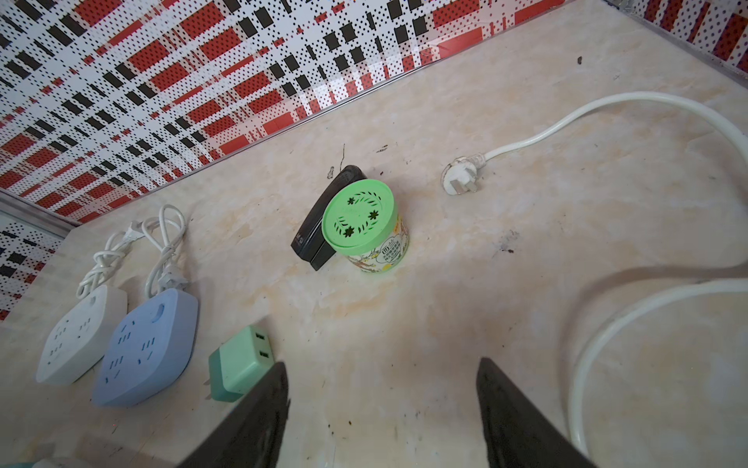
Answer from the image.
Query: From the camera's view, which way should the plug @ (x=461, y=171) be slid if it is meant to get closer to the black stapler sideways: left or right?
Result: Left.
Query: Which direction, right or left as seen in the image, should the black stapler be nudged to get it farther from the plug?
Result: Left.
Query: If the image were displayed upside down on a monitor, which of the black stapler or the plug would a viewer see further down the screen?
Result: The plug.
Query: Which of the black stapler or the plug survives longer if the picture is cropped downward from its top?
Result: The black stapler.
